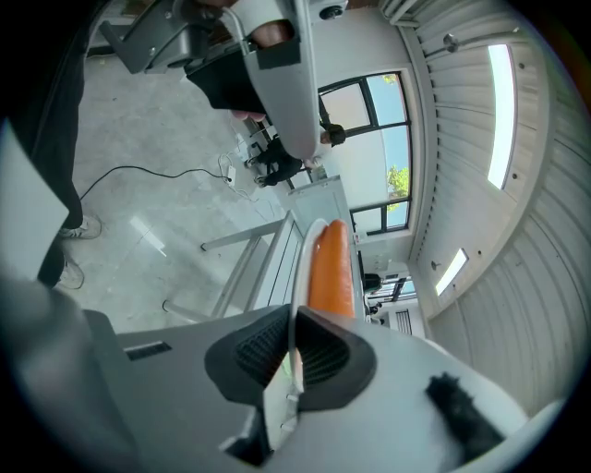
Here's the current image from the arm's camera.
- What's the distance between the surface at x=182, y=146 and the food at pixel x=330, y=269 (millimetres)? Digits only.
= 1414
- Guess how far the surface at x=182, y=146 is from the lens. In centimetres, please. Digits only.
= 82.9
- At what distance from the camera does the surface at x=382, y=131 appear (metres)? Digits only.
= 1.979
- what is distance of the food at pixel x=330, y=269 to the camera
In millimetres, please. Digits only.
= 127
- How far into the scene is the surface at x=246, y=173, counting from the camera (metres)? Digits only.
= 1.560
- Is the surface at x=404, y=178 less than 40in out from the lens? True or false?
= false
